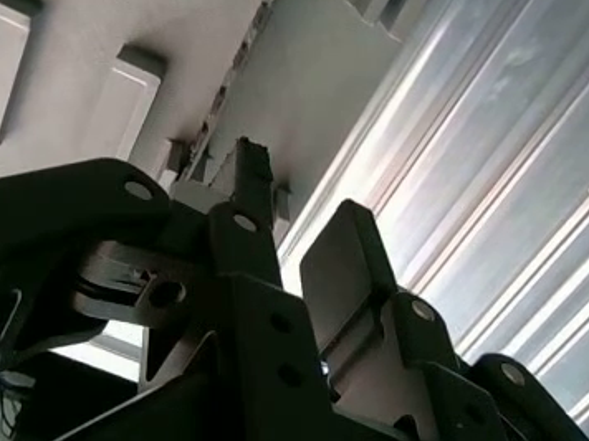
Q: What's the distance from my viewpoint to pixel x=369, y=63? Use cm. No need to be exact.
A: It's roughly 24 cm from the lens.
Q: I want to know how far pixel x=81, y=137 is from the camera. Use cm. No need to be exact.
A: I'd estimate 25 cm.
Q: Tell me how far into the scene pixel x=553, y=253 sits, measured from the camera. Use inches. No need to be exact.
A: Its depth is about 12 in.
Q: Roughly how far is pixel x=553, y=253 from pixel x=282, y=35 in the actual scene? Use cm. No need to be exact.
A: I get 15 cm.
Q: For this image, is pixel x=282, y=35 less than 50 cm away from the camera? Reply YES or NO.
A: YES
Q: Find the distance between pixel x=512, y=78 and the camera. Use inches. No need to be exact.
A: Estimated at 10 in.
